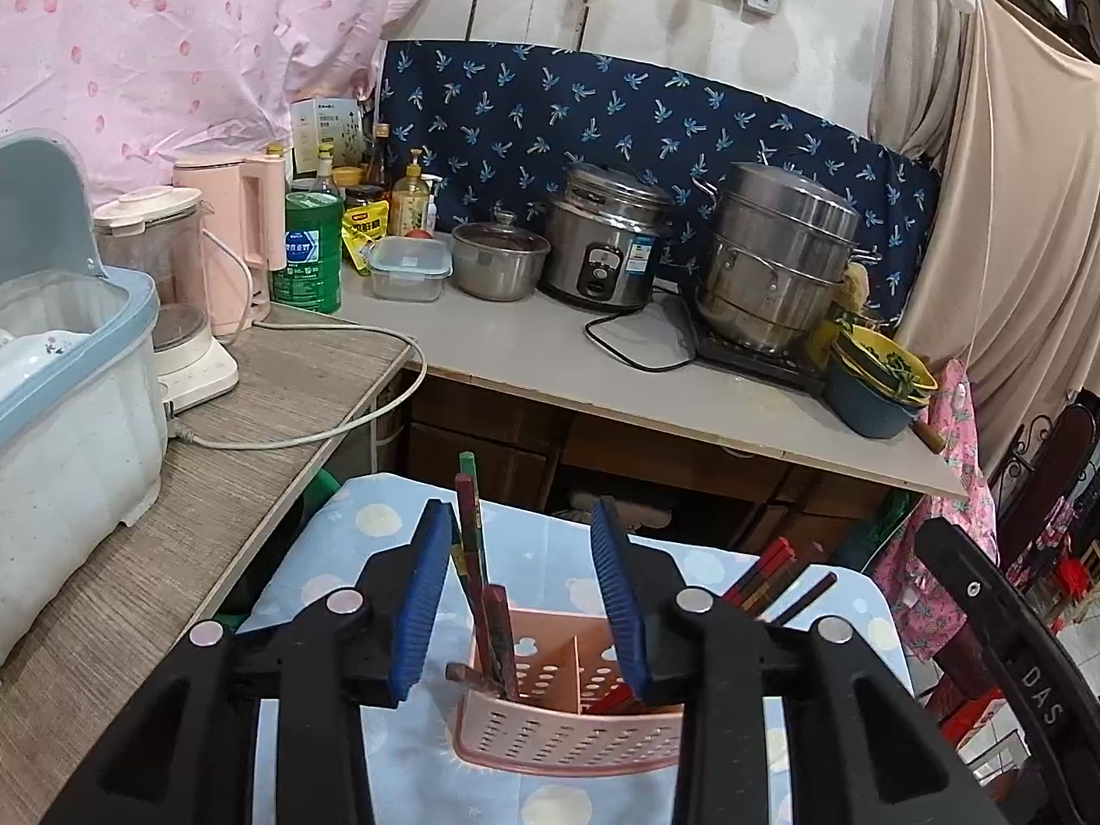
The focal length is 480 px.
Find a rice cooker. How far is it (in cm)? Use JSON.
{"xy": [605, 232], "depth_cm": 82.8}
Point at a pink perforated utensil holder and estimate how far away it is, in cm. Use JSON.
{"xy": [541, 735], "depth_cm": 21.8}
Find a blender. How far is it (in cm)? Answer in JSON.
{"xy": [151, 229], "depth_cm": 35.7}
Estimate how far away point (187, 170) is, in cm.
45.0
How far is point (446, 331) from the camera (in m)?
0.75
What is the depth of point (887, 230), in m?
0.86
